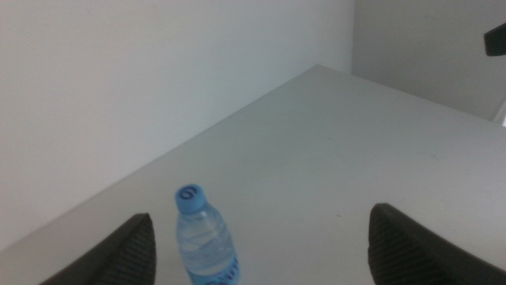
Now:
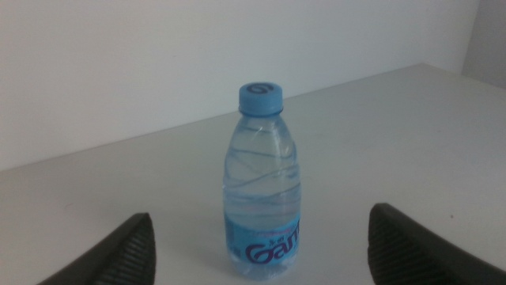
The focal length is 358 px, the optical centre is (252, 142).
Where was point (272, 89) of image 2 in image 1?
[196, 192]
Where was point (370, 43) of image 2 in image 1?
[271, 66]
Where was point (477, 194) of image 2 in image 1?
[355, 191]
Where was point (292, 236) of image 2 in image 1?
[232, 269]
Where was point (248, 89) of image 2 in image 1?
[180, 195]
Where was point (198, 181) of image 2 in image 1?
[159, 228]
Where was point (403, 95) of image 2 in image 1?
[304, 104]
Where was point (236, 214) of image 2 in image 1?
[193, 268]
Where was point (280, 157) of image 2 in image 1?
[212, 229]
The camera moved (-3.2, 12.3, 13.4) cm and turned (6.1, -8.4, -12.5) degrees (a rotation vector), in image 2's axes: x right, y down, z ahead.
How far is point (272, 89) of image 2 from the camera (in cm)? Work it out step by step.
Match in image 1: (196, 192)
Lens distortion: small
Corrected for the turn = (196, 192) rotated by (-6.1, 8.4, 12.5) degrees = (234, 223)
Shift in y = 223 - 89 = 134 px
Pixels from centre = 223 - 142 = 81 px
Depth = (focal length · move down - pixels from centre · move ahead) / shift = (358 · 12.3 - 81 · 13.4) / 134 = (4403.4 - 1085.4) / 134 = 3318 / 134 = 24.8 cm
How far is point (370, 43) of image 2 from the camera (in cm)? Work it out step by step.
Match in image 1: (271, 66)
Lens distortion: small
Corrected for the turn = (271, 66) rotated by (-6.1, 8.4, 12.5) degrees = (335, 115)
Shift in y = 115 - 43 = 72 px
Pixels from centre = 115 - 142 = -27 px
Depth = (focal length · move down - pixels from centre · move ahead) / shift = (358 · 12.3 - (-27) · 13.4) / 72 = (4403.4 - (-361.8)) / 72 = 4765.2 / 72 = 66.2 cm
